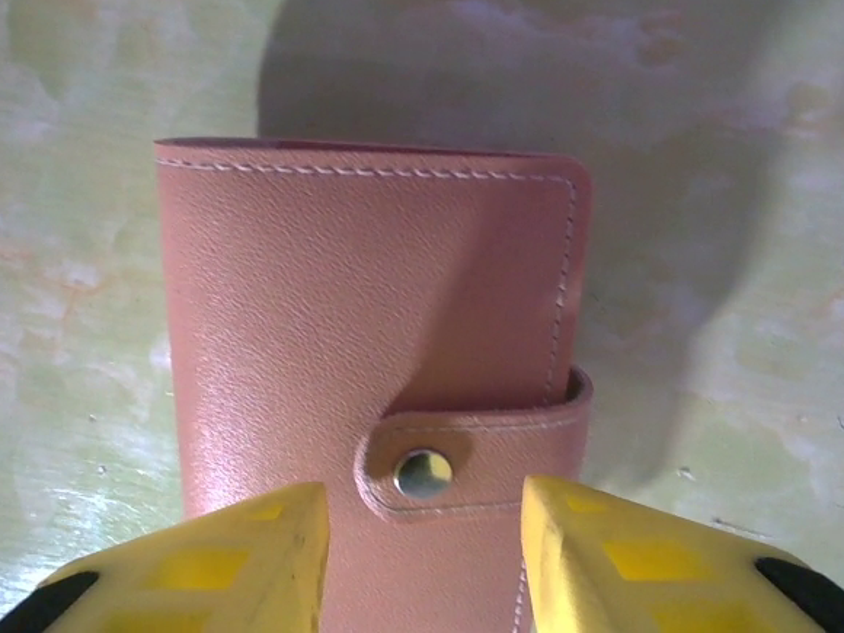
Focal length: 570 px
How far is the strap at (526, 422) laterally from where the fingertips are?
Right 1.7 centimetres.
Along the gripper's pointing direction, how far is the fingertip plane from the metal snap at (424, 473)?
0.5 centimetres.
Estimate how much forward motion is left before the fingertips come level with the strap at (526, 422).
1.0 centimetres.
